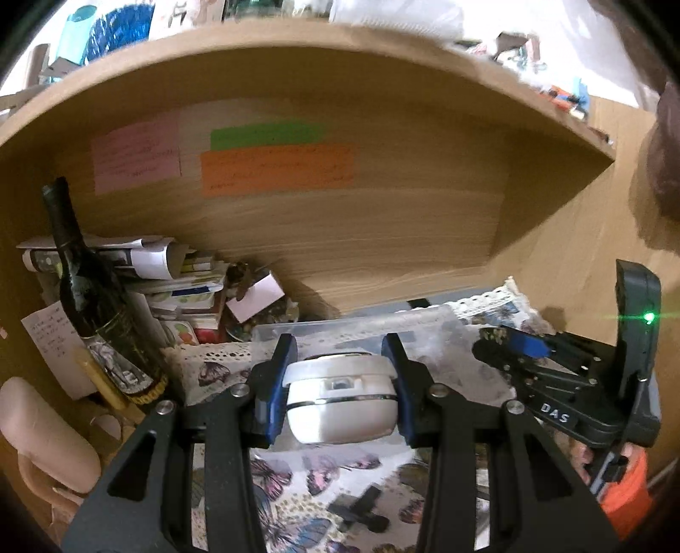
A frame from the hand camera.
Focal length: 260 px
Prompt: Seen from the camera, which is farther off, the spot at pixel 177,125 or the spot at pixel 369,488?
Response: Farther: the spot at pixel 177,125

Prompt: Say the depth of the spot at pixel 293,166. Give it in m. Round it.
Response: Estimated at 0.31 m.

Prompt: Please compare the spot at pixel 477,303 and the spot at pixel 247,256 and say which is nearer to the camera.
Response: That would be the spot at pixel 247,256.

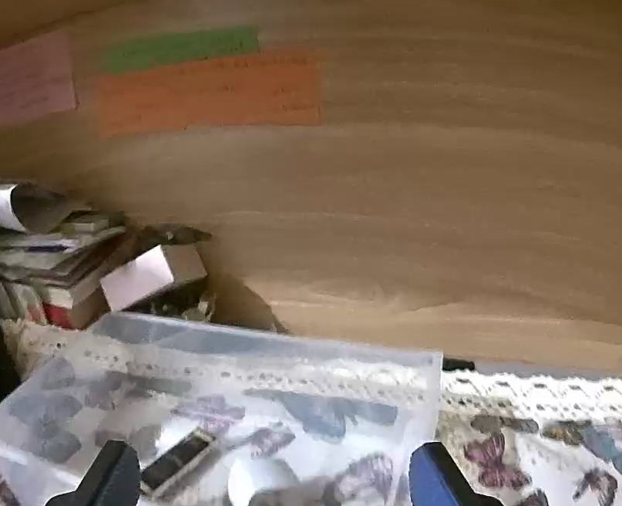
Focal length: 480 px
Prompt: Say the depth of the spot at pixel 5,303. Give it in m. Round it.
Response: Estimated at 0.36 m.

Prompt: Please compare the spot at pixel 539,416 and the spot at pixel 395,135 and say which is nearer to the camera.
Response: That would be the spot at pixel 539,416.

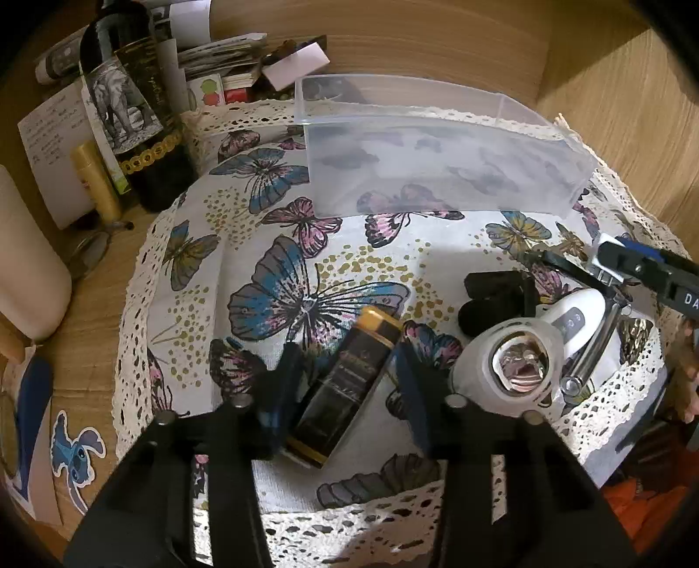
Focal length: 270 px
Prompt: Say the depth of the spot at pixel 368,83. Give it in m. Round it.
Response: Estimated at 0.22 m.

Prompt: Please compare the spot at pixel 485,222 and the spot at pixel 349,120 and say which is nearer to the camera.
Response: That would be the spot at pixel 349,120.

